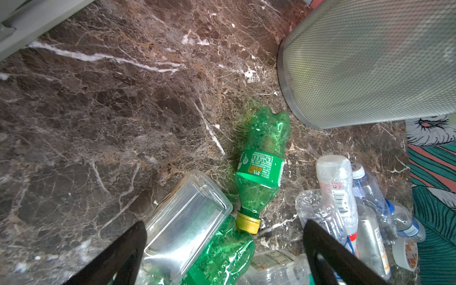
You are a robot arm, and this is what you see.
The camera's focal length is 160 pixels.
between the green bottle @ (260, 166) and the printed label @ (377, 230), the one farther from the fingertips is the printed label.
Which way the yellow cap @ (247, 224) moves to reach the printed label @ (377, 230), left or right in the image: right.
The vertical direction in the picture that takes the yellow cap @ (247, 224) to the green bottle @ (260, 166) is up.
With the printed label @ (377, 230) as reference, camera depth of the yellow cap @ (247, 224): closer.
